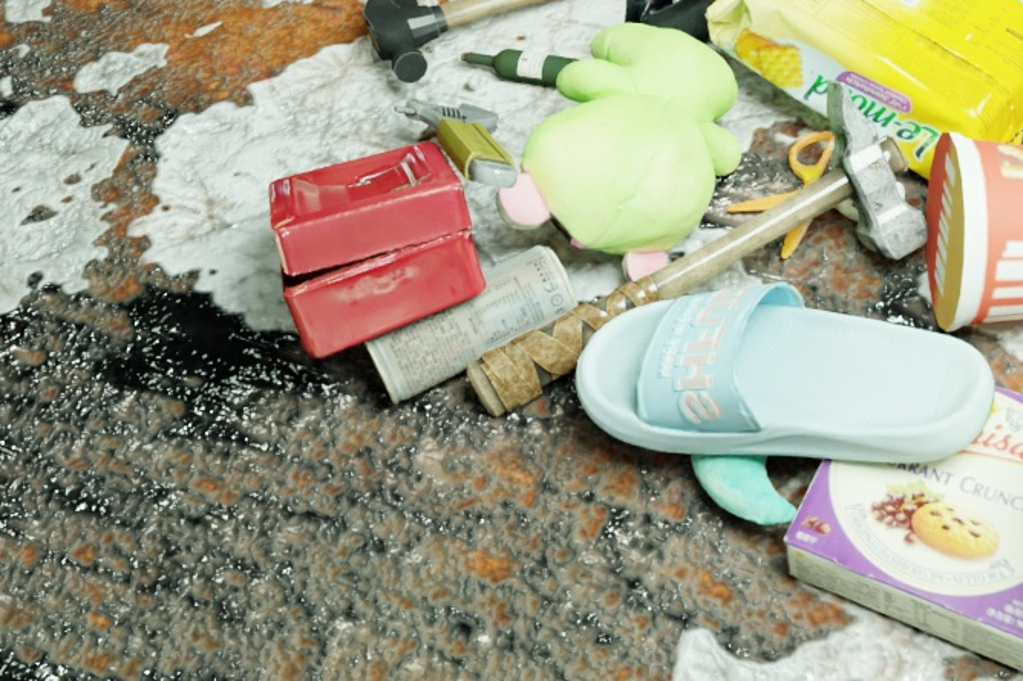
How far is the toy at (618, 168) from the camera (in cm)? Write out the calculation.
Edge pixels: (690, 35), (585, 250)
Physical span across the line of sight ≈ 16.6 cm
Apparent span = √((690 - 585)² + (250 - 35)²) = 239 px
Focal length ≈ 1410 px
Distance from the camera = focal length · physical span / apparent span = 1410 · 16.6 / 239 = 97.9 cm
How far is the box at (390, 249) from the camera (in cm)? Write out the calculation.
Edge pixels: (281, 271), (471, 222)
Physical span across the line of sight ≈ 13.1 cm
Apparent span = √((471 - 281)² + (271 - 222)²) = 196 px
Distance from the camera = focal length · physical span / apparent span = 1410 · 13.1 / 196 = 94.2 cm
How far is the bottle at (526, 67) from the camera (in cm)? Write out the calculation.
Edge pixels: (460, 56), (561, 70)
Physical span across the line of sight ≈ 8.1 cm
Apparent span = √((561 - 460)² + (70 - 56)²) = 102 px
Distance from the camera = focal length · physical span / apparent span = 1410 · 8.1 / 102 = 112.0 cm
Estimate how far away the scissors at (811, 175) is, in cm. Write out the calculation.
Edge pixels: (780, 246), (899, 154)
Physical span across the line of sight ≈ 10.6 cm
Apparent span = √((899 - 780)² + (246 - 154)²) = 150 px
Distance from the camera = focal length · physical span / apparent span = 1410 · 10.6 / 150 = 99.6 cm
